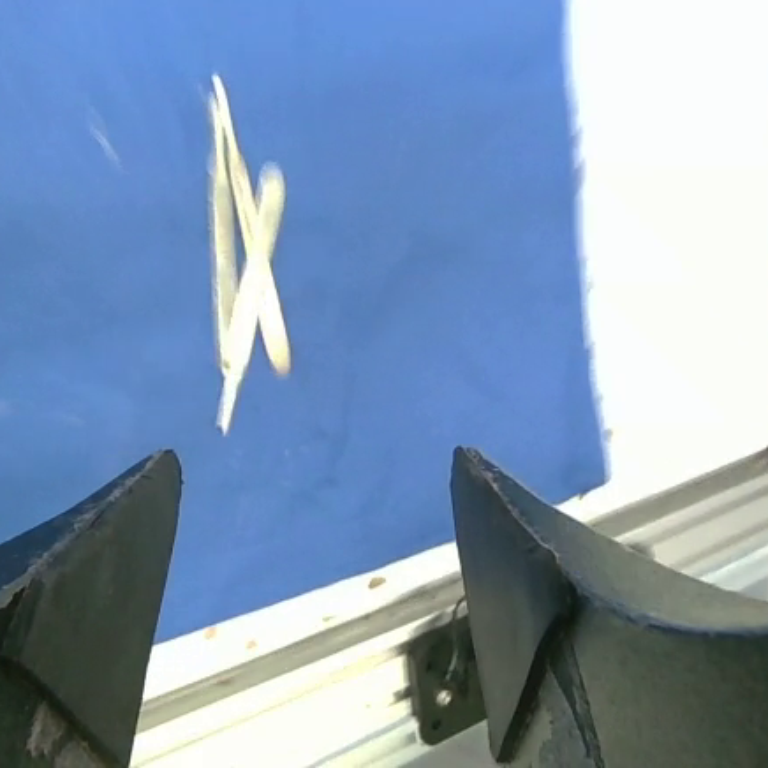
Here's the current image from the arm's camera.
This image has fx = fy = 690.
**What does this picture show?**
Two dark gripper jaws reach over a blue surface where a few thin, pale stick-like pieces lie crossed, with a white area and metal railing along the edges.

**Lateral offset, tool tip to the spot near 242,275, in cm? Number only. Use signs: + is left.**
+4.8

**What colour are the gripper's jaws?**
The gripper's jaws are dark grey to black.

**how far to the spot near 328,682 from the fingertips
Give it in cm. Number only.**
30.1

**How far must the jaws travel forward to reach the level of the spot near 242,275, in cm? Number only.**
18.0

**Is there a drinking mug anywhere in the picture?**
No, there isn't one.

